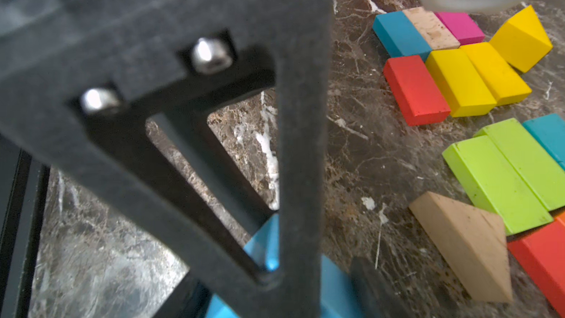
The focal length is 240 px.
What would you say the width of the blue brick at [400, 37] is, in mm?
Around 35 millimeters across.

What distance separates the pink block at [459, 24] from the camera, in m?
0.242 meters or so.

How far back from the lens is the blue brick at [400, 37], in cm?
I'd estimate 23.4 centimeters.

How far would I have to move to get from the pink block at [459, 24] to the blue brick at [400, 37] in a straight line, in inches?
They're about 2.6 inches apart.

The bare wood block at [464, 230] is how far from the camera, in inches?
I'd estimate 5.1 inches.

